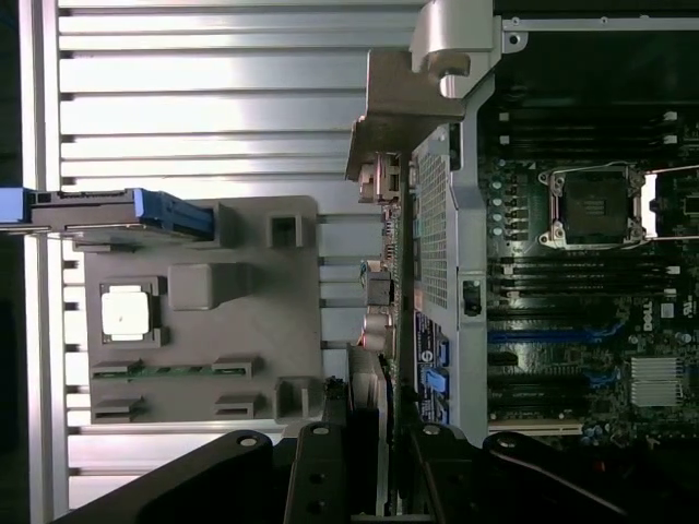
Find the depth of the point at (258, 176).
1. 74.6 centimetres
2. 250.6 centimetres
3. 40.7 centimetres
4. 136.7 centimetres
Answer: 3
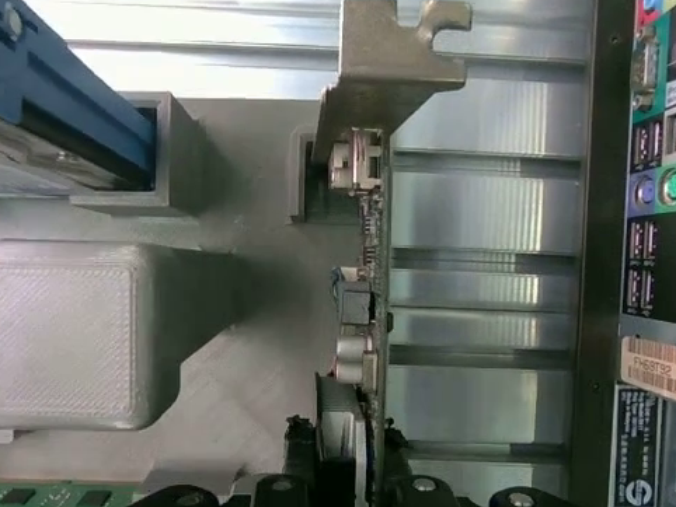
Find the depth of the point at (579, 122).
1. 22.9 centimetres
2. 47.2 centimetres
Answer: 1
